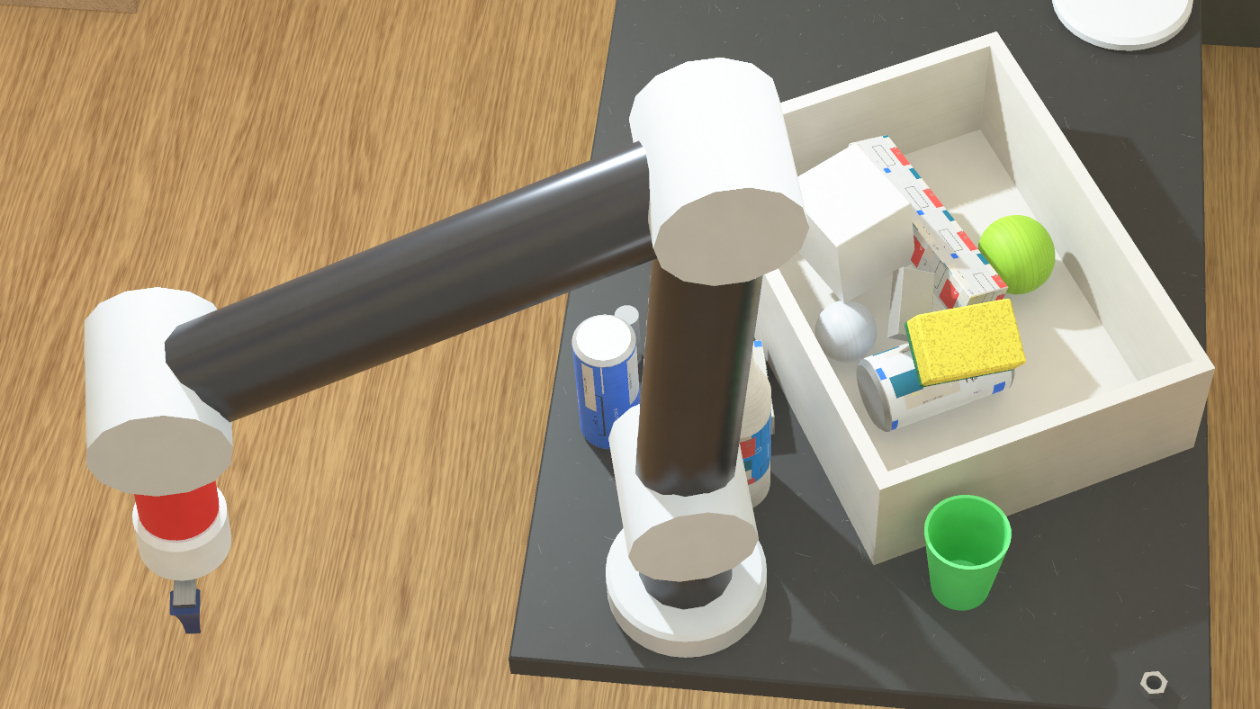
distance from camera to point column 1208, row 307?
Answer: around 3.2 m
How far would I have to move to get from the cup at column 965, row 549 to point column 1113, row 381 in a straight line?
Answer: around 0.2 m
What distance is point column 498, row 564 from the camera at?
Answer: around 3.0 m
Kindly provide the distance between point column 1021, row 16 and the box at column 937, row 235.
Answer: around 0.4 m
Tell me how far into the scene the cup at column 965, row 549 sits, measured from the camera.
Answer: around 2.1 m
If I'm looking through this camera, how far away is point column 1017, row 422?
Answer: around 2.1 m
